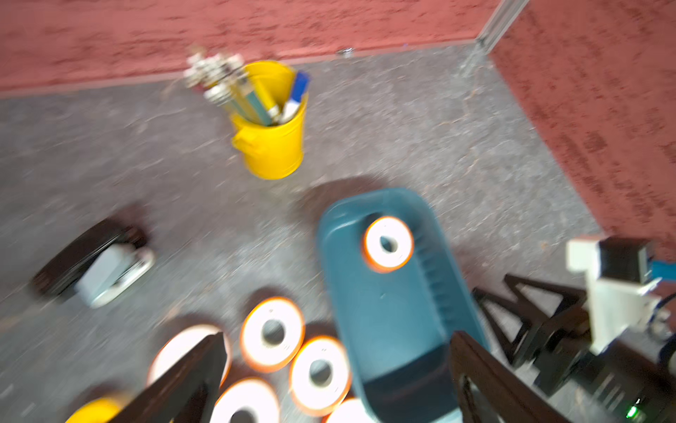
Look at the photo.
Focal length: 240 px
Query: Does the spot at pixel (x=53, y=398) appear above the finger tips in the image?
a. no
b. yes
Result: a.
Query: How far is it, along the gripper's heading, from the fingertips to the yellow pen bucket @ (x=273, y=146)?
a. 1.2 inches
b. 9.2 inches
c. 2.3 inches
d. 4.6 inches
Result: b.
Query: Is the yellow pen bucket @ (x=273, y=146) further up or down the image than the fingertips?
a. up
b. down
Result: a.
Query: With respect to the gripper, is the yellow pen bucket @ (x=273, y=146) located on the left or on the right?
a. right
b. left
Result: b.
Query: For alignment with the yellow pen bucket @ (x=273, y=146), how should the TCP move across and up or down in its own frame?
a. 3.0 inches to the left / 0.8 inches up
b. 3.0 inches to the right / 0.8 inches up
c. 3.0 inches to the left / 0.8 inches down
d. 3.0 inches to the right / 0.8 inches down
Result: a.
